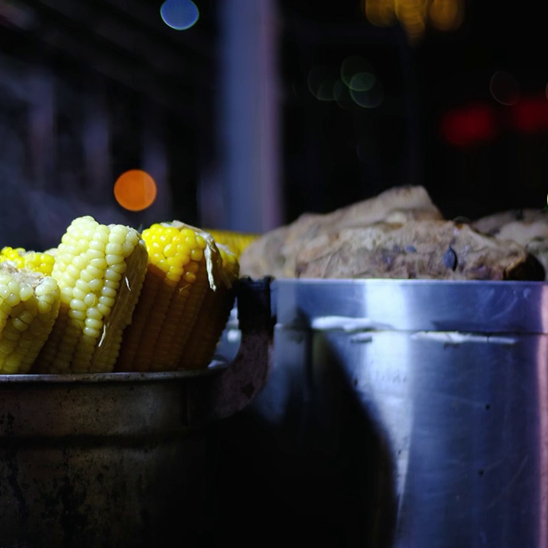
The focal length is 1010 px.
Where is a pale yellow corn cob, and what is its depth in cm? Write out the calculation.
Position in the image: (93, 297)
Edge pixels: (72, 371), (113, 224)
Apparent size = √((113 - 72)² + (371 - 224)²) = 153 px
Real size ≈ 9.0 cm
Distance from the camera = focal length × real size / apparent size = 1010 × 9.0 / 153 = 59.4 cm
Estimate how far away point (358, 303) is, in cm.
68.6
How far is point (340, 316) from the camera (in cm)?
69.4
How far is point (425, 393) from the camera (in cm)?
66.5
